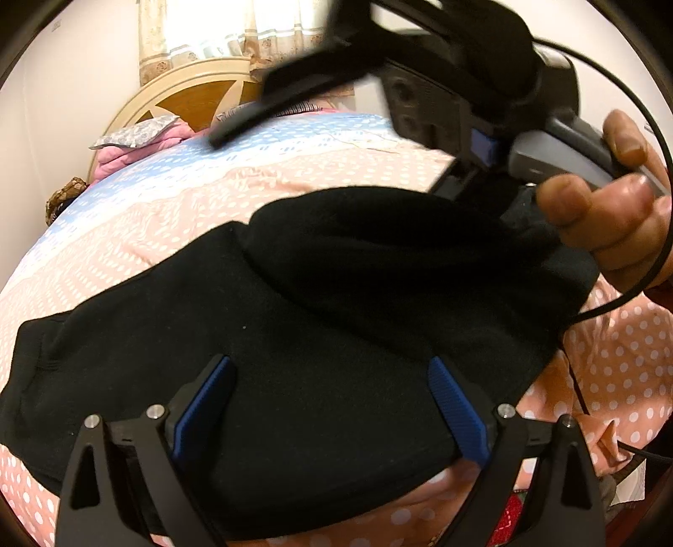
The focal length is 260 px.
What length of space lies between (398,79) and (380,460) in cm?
19.1

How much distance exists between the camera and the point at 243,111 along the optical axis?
0.223 ft

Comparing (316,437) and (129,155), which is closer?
(316,437)

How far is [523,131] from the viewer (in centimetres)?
7.4

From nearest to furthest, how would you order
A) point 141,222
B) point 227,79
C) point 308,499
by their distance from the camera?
1. point 308,499
2. point 141,222
3. point 227,79

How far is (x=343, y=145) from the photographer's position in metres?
0.45

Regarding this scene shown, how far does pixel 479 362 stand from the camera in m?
0.10

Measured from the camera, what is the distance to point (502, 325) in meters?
0.11

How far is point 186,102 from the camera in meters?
1.15

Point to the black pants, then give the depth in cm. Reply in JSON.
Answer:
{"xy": [320, 337], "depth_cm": 11.8}

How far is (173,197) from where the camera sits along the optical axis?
0.33 m

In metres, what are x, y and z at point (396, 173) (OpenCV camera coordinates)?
(0.074, -0.127, 0.256)

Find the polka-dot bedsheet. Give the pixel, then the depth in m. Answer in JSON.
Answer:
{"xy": [126, 236], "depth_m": 0.253}

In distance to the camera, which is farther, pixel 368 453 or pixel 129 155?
pixel 129 155

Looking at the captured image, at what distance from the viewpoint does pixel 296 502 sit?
2.87 inches

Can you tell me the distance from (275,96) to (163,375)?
132 millimetres

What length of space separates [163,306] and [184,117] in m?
1.76

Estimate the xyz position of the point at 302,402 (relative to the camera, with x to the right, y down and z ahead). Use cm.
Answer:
(-1.1, 4.7, 10.1)

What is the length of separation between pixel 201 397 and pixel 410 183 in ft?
0.81
